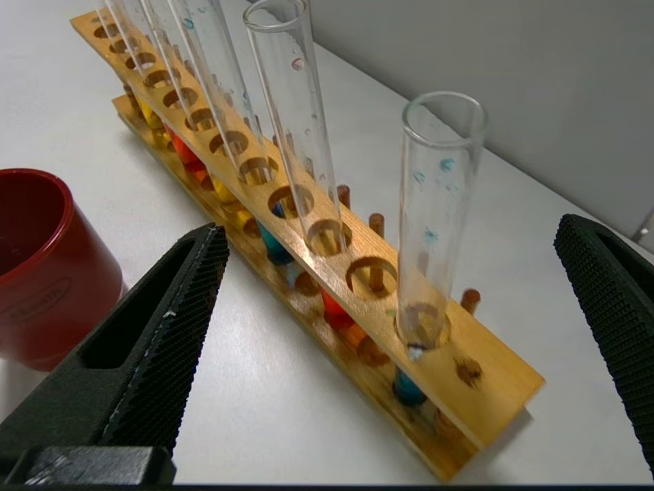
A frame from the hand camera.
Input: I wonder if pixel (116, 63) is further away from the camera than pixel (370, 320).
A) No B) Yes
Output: B)
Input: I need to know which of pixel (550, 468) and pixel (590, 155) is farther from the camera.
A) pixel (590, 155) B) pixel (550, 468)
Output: A)
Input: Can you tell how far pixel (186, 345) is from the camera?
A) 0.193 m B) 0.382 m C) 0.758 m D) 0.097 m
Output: D)
